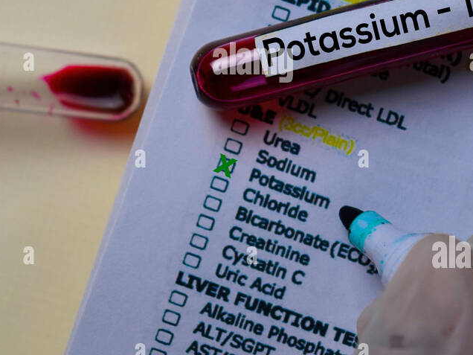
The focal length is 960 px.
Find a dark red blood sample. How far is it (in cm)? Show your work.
Position in the image: (92, 87)
Edges: (42, 79), (133, 92)
Size in pixels = sqrt((133 - 42)**2 + (92 - 79)**2) = 92 px
Physical size ~ 1.7 cm
Depth = focal length * physical size / size in pixels = 960 * 1.7 / 92 = 17.7 cm
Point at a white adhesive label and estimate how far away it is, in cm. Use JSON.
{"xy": [397, 21], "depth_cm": 16.5}
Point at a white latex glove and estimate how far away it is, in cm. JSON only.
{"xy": [468, 324], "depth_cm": 14.8}
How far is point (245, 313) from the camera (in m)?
0.172
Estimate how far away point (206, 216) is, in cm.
17.3
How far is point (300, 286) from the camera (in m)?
0.172
